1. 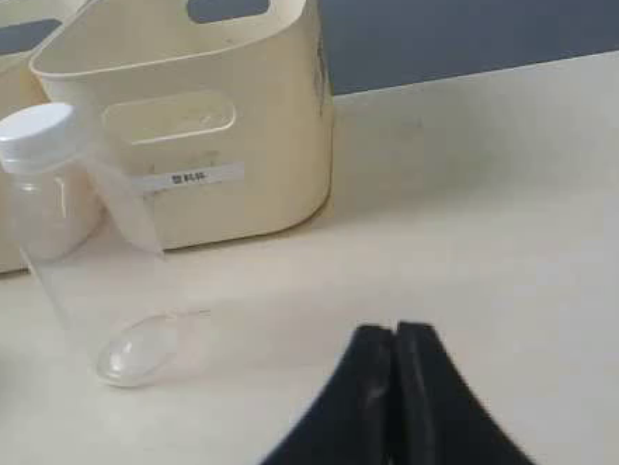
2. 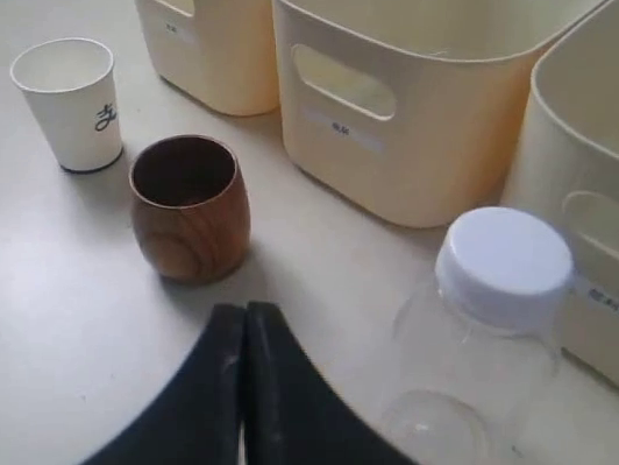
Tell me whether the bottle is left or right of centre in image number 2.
right
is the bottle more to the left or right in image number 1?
left
